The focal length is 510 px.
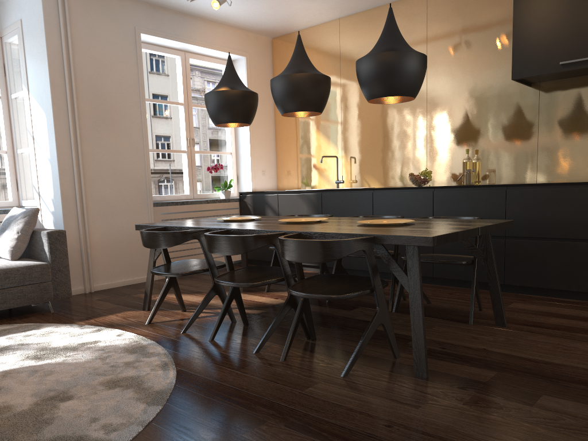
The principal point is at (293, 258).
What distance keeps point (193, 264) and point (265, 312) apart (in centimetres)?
65

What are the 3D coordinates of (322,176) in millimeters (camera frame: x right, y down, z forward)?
(345, -996, 6160)

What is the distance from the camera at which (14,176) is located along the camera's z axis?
16.9ft

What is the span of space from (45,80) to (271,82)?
7.79 ft

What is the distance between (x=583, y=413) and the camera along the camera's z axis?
2009 mm

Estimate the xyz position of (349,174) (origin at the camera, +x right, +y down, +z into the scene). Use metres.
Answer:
(0.65, -0.98, 5.89)

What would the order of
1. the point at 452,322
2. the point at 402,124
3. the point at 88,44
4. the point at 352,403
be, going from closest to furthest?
the point at 352,403 → the point at 452,322 → the point at 88,44 → the point at 402,124

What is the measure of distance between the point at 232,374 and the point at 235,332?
29.9 inches

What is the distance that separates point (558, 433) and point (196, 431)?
1.35 metres

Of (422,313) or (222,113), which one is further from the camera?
(222,113)

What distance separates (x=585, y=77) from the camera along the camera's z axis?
421 cm

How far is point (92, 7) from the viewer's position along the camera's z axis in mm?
4677

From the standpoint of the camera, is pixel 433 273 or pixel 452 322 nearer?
pixel 452 322

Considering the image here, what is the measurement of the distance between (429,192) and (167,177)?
4958cm

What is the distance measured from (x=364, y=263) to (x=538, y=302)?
171 centimetres

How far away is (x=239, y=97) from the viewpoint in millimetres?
3709

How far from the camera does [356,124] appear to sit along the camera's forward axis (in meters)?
5.75

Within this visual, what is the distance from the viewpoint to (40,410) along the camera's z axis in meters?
2.19

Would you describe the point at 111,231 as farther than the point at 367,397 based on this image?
Yes

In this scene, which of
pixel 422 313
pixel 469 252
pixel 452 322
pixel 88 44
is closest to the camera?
pixel 422 313

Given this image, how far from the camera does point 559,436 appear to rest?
6.02ft

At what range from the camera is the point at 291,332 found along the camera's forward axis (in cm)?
281

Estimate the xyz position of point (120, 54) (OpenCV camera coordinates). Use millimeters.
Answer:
(-1676, -1973, 4915)
